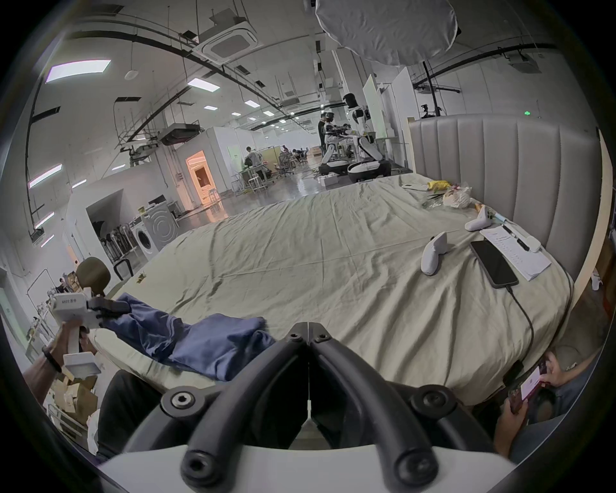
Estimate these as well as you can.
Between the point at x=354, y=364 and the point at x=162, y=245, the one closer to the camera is the point at x=354, y=364.
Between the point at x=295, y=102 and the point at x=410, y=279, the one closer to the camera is the point at x=410, y=279.
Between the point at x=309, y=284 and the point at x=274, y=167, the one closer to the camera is the point at x=309, y=284.
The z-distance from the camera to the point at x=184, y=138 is 5.35 metres.
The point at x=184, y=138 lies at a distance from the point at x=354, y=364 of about 8.45 metres.
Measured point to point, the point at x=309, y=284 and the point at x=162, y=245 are 2.88 metres apart.
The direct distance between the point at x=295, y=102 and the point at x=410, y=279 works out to 8.50 metres.
